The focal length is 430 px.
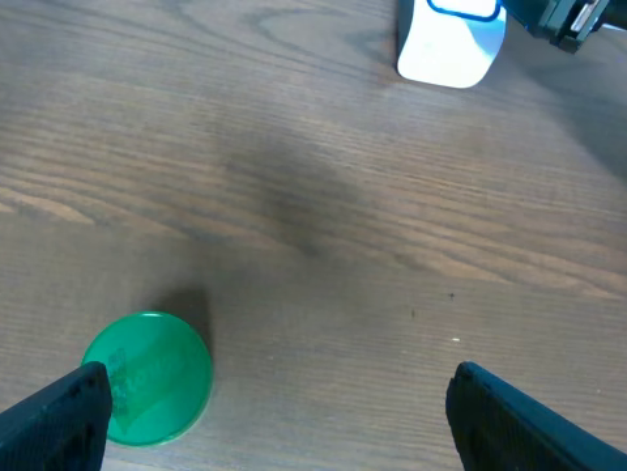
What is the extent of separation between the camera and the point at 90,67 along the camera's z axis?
365 mm

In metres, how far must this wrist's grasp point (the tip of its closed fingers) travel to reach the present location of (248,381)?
0.211

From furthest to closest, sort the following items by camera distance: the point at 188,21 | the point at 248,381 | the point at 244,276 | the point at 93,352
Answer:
the point at 188,21
the point at 244,276
the point at 248,381
the point at 93,352

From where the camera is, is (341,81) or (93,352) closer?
(93,352)

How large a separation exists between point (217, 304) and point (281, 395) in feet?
0.258

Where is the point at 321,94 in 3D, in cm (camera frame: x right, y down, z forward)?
(0.7, -13.4, 40.8)

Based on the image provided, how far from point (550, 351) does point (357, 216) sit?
0.185 m

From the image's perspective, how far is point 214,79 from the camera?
0.389 meters

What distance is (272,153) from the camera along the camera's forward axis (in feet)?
1.211

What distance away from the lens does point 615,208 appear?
42.6 cm

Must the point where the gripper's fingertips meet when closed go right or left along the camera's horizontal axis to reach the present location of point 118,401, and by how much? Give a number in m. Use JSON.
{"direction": "left", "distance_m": 0.083}

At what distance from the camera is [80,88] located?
35.4 cm

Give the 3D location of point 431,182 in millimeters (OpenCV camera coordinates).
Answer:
(105, -48, 393)

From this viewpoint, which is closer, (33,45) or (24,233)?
(24,233)

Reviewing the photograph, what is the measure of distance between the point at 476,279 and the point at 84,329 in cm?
30.5

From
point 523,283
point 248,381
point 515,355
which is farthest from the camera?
point 523,283

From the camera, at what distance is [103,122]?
1.136 feet

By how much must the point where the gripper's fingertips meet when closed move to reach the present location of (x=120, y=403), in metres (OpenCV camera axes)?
(-0.082, 0.046, 0.098)

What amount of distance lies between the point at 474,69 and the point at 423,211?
6.27 inches

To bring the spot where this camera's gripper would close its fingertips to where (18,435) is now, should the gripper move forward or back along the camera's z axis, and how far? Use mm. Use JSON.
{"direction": "back", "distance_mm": 32}

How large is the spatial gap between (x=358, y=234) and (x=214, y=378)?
0.159 m

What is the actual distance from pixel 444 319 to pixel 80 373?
30.0 centimetres

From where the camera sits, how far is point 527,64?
485mm

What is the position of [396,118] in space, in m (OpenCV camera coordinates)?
(0.078, -0.112, 0.415)

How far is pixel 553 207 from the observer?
1.349 feet

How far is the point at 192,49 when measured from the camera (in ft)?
1.304

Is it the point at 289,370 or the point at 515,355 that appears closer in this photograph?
the point at 289,370
